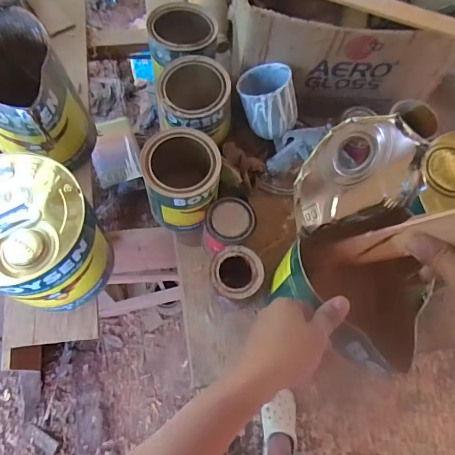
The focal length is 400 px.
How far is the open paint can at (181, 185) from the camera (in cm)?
58.3
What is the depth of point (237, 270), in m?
0.542
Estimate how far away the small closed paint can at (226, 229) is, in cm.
60.4
